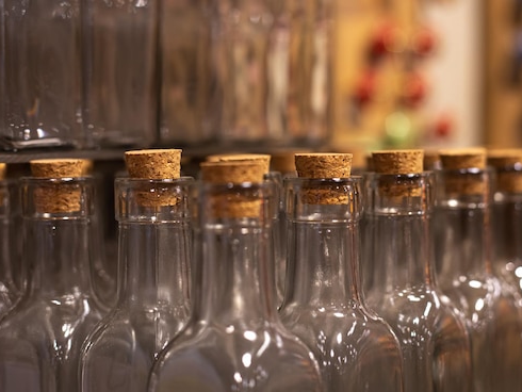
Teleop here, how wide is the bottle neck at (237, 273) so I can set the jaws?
2.3 centimeters
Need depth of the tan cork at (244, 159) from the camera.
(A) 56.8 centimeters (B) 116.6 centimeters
(A) 56.8 centimeters
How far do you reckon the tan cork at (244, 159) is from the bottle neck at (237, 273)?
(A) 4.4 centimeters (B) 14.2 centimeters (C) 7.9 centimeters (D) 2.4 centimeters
(A) 4.4 centimeters
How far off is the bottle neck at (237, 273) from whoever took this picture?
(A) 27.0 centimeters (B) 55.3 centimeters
(B) 55.3 centimeters
